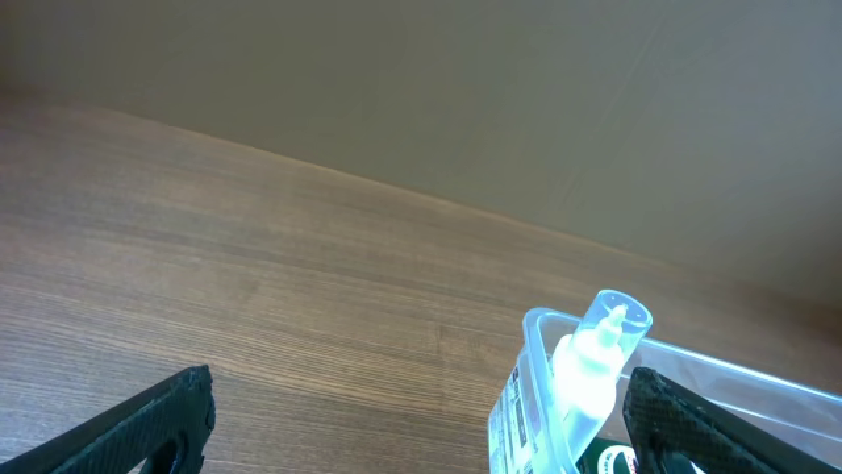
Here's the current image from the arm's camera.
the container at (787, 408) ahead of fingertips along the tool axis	15 centimeters
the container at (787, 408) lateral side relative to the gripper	right
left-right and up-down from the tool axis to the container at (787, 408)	27 centimeters to the right, then 18 centimeters down
